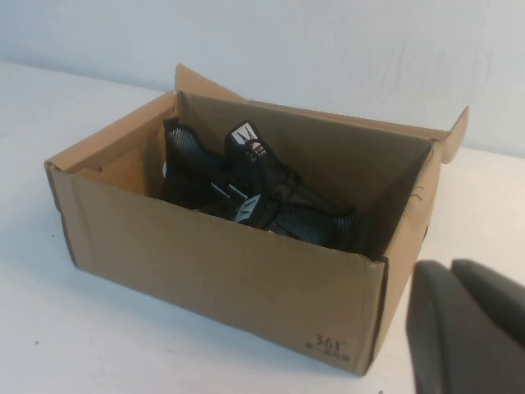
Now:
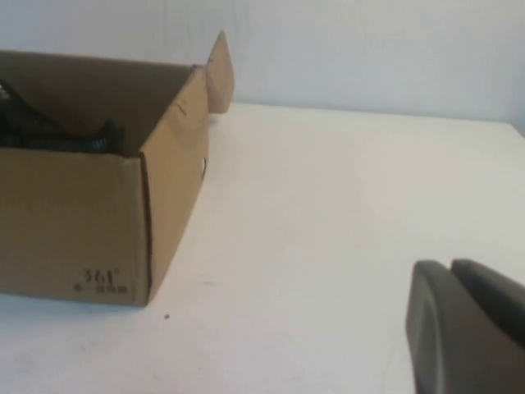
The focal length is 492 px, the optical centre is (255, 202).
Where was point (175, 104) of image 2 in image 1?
[414, 195]
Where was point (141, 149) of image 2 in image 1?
[385, 254]
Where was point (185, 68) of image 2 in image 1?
[423, 141]
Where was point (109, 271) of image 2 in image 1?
[337, 341]
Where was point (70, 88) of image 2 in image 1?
[312, 147]
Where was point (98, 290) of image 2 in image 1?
[325, 352]
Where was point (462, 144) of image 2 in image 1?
out of view
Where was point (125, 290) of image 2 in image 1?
[347, 359]
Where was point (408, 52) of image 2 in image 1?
out of view
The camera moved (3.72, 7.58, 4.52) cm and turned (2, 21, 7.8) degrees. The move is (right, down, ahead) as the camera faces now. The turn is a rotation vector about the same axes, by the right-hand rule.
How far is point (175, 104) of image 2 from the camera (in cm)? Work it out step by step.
Same point in image 1: (414, 195)
Lens distortion: small
Corrected for the turn = (414, 195) rotated by (-2, -21, -7.8) degrees = (228, 204)
Shift in y = 204 − 104 = 100 px
Pixels from centre = 204 − 202 = 2 px
Depth = (focal length × move down − pixels from centre × move ahead) ÷ shift = (492 × 7.58 − 2 × 4.52) ÷ 100 = (3729.36 − 9.04) ÷ 100 = 3720.32 ÷ 100 = 37.2 cm
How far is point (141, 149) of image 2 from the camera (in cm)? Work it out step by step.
Same point in image 1: (385, 254)
Lens distortion: small
Corrected for the turn = (385, 254) rotated by (-2, -21, -7.8) degrees = (209, 264)
Shift in y = 264 − 149 = 115 px
Pixels from centre = 264 − 202 = 62 px
Depth = (focal length × move down − pixels from centre × move ahead) ÷ shift = (492 × 7.58 − 62 × 4.52) ÷ 115 = (3729.36 − 280.24) ÷ 115 = 3449.12 ÷ 115 = 30.0 cm
